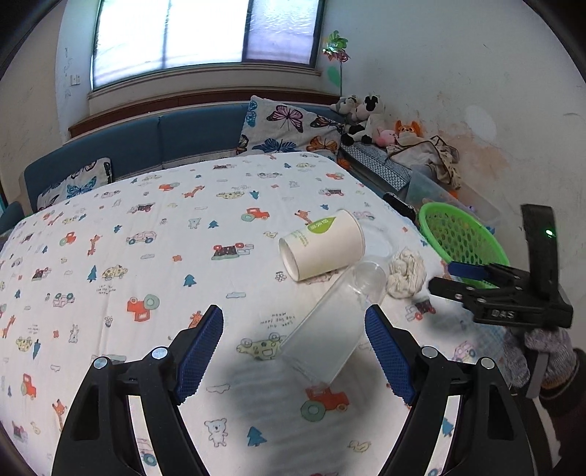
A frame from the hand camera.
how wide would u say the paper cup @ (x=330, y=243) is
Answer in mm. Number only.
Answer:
58
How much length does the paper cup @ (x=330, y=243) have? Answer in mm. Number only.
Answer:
103
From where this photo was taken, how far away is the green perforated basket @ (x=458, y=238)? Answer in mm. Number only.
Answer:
483
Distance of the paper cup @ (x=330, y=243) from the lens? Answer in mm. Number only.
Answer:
241
